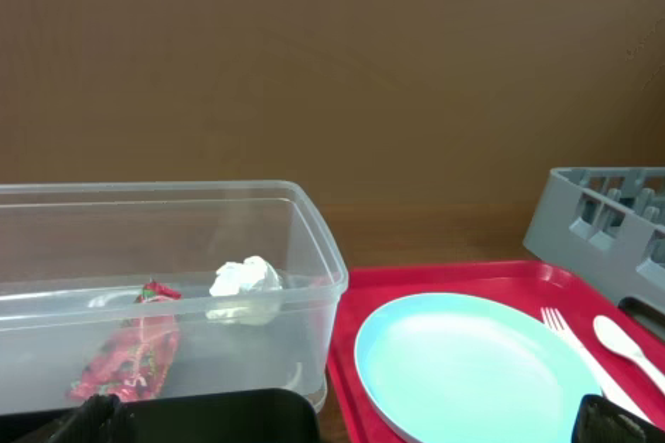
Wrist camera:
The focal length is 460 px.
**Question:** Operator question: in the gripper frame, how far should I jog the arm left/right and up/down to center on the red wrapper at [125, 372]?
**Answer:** To center the red wrapper at [125, 372] on the tool axis, the gripper moves 12.8 cm left and 9.8 cm down.

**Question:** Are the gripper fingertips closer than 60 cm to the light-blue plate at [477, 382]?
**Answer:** yes

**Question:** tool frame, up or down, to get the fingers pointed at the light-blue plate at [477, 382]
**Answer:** In gripper coordinates, pointing straight at the light-blue plate at [477, 382] requires the gripper to move down.

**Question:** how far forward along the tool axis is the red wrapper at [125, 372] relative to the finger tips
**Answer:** The remaining forward travel before the fingers are even with the red wrapper at [125, 372] is 12.9 cm.

